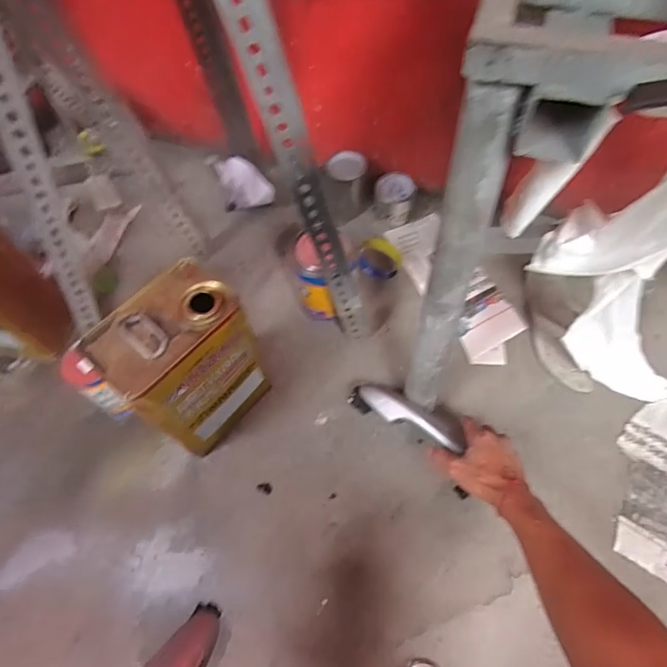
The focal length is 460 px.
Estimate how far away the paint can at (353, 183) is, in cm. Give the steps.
Opposite edges: (352, 150), (352, 214)
Actual size ~ 12.2 cm
Size in pixels = 214 - 150 = 64 px
Depth = focal length * actual size / size in pixels = 460 * 12.2 / 64 = 87.7 cm
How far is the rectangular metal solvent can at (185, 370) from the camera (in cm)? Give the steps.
Opposite edges: (133, 295), (244, 415)
Actual size ~ 22.1 cm
Size in pixels = sqrt((244 - 133)**2 + (415 - 295)**2) = 163 px
Depth = focal length * actual size / size in pixels = 460 * 22.1 / 163 = 62.4 cm
